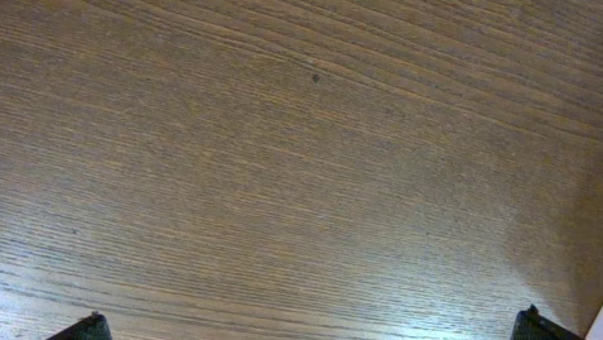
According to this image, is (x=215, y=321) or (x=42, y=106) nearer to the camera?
(x=42, y=106)

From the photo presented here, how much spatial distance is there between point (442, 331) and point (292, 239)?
118 millimetres

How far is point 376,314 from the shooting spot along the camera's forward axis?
0.249 m

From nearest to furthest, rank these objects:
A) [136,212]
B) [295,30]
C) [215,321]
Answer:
[295,30], [136,212], [215,321]

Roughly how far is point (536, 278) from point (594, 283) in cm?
4.1

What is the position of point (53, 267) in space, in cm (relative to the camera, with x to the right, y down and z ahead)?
(-13.9, 5.5, 23.1)

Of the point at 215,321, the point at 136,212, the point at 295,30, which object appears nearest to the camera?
the point at 295,30

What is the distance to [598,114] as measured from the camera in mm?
222

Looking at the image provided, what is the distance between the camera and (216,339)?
0.248 metres

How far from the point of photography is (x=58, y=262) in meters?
0.230

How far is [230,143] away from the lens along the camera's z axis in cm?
21.7

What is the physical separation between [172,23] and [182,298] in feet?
0.496

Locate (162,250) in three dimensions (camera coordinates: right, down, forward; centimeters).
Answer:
(-7.8, 4.6, 23.1)

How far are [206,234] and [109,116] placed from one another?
0.079 m

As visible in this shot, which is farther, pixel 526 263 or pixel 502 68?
pixel 526 263

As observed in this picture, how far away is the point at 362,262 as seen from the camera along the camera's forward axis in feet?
0.784

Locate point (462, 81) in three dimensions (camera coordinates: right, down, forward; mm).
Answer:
(84, -46, 214)

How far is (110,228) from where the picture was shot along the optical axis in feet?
0.741

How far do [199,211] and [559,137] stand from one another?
204mm

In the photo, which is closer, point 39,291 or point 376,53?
point 376,53

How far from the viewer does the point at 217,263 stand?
0.770 ft

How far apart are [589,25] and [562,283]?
0.504 feet

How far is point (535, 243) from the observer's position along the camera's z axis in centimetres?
24.2
